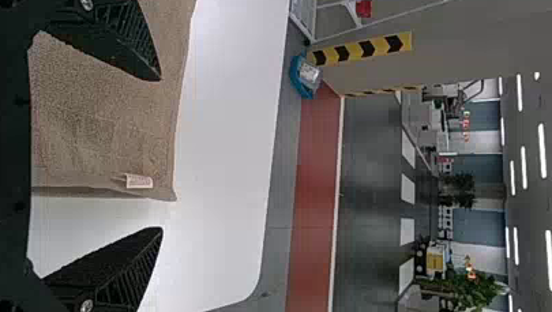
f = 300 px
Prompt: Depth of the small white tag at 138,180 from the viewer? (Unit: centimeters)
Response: 27.7 centimeters.

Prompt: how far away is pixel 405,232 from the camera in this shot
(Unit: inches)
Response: 254.0 inches.

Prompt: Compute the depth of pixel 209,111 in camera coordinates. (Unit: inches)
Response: 15.3 inches.

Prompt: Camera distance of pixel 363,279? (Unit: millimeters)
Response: 3809 millimeters.

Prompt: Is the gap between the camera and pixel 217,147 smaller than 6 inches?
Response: No.

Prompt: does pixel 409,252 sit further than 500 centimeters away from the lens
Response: Yes.

